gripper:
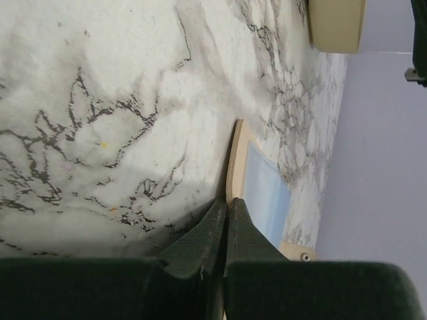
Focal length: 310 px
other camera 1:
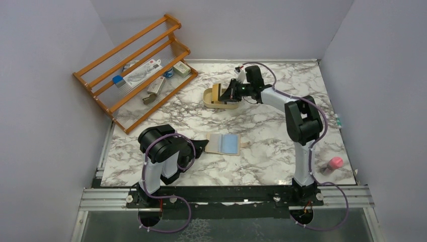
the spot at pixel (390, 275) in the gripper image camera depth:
3.1 cm
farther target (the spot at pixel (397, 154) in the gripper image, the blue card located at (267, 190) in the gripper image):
the spot at pixel (397, 154) in the gripper image
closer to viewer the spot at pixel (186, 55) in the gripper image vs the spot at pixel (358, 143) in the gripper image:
the spot at pixel (186, 55) in the gripper image
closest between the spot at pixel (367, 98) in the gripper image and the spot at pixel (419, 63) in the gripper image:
the spot at pixel (419, 63) in the gripper image
